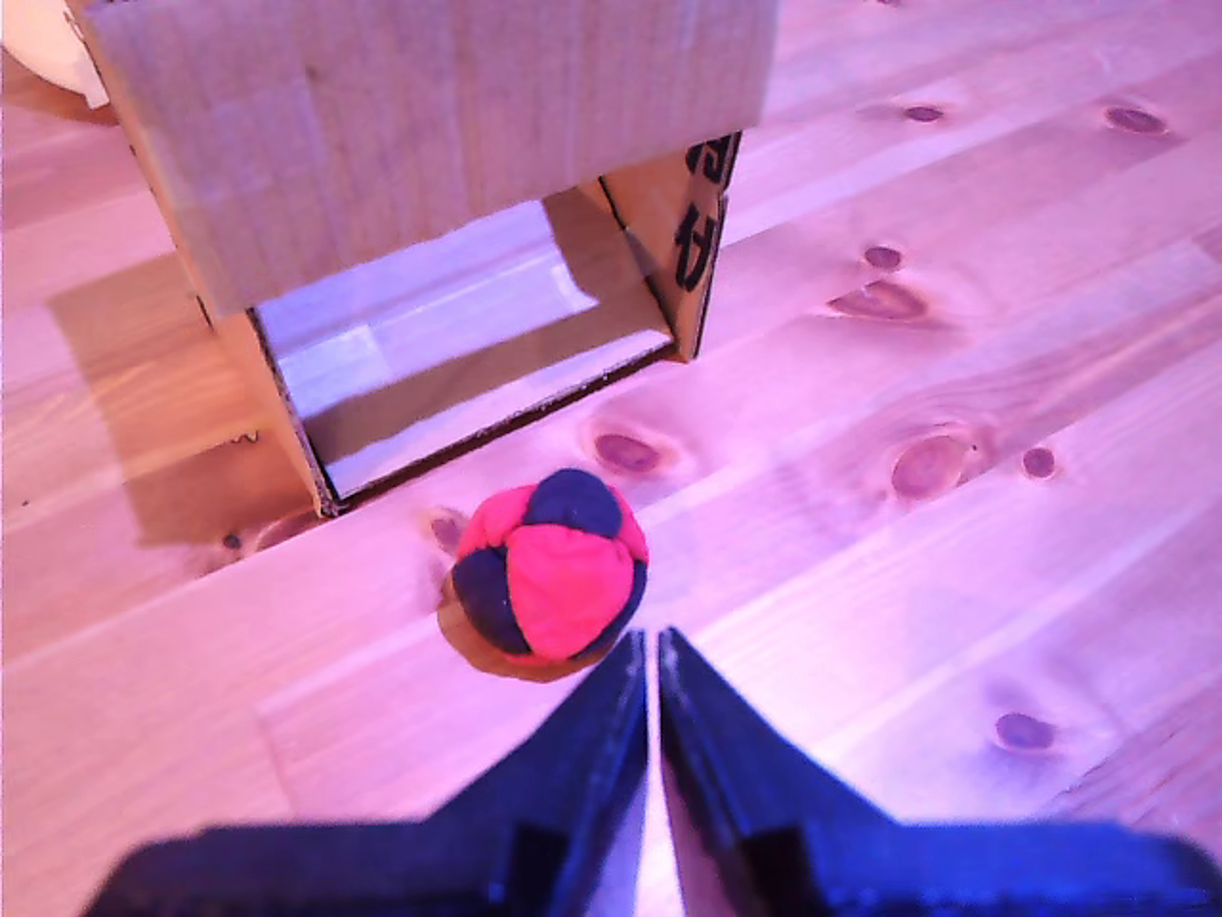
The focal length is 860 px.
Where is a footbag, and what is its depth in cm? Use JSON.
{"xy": [548, 570], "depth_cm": 23.4}
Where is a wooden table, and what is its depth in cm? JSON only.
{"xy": [991, 631], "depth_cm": 27.6}
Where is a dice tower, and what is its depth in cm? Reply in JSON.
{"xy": [411, 134], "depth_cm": 18.7}
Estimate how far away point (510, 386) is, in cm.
30.2
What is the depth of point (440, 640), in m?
0.264
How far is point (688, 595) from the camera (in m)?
0.276
